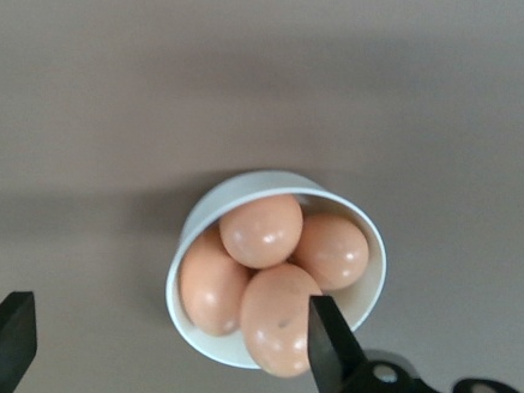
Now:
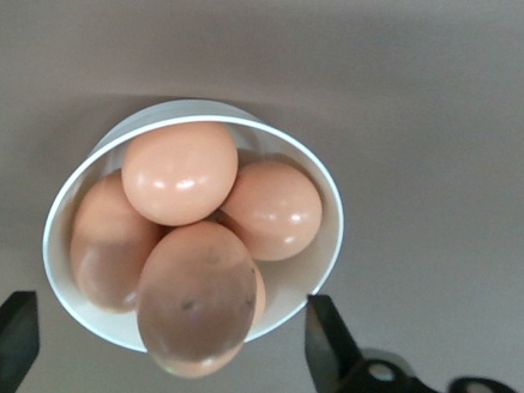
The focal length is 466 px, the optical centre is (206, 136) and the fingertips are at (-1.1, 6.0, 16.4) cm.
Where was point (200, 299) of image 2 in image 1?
[290, 320]
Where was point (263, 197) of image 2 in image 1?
[324, 242]
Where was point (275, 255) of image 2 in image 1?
[336, 285]
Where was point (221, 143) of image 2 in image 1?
[290, 206]
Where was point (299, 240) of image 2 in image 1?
[353, 272]
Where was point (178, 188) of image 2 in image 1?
[263, 242]
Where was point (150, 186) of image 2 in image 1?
[243, 241]
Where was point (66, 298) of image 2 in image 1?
[182, 327]
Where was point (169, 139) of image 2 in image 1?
[255, 207]
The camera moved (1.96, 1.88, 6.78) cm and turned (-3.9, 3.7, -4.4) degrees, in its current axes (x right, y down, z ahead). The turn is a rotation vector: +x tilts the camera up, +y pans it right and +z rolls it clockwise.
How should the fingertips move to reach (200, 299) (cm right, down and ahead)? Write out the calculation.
Match in image 1: (290, 320)
Lens distortion: small
Corrected for the turn = (290, 320) rotated by (3.9, -3.7, 4.4) degrees = (245, 287)
Shift in x = 245 - 200 = 45 px
Pixels from centre = 245 - 206 = 39 px
Depth = (focal length · move right - pixels from centre · move ahead) / shift = (466 · 1.96 - 39 · 6.78) / 45 = (913.36 - 264.42) / 45 = 648.94 / 45 = 14.4 cm
Right of the camera = (x - centre x) · depth / focal length = (200 - 206) · 14.4 / 466 = -0.2 cm
Down from the camera = (y - centre y) · depth / focal length = (299 - 136) · 14.4 / 466 = 5.0 cm
From the fingertips = (right, down, depth) - fingertips = (-0.2, 5.0, 14.4) - (-1.1, 6.0, 16.4) = (0.9, -1.0, -2.0) cm
Between the fingers? maybe
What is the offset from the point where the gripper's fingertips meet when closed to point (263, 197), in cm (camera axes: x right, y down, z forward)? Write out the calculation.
Match in image 1: (324, 242)
Lens distortion: small
Corrected for the turn = (324, 242) rotated by (3.9, -3.7, 4.4) degrees = (284, 215)
Shift in x = 284 - 263 = 21 px
Pixels from centre = 284 - 206 = 78 px
Depth = (focal length · move right - pixels from centre · move ahead) / shift = (466 · 1.96 - 78 · 6.78) / 21 = (913.36 - 528.84) / 21 = 384.52 / 21 = 18.3 cm
Right of the camera = (x - centre x) · depth / focal length = (263 - 206) · 18.3 / 466 = 2.2 cm
Down from the camera = (y - centre y) · depth / focal length = (197 - 136) · 18.3 / 466 = 2.4 cm
From the fingertips = (right, down, depth) - fingertips = (2.2, 2.4, 18.3) - (-1.1, 6.0, 16.4) = (3.3, -3.6, 1.9) cm
Between the fingers? no
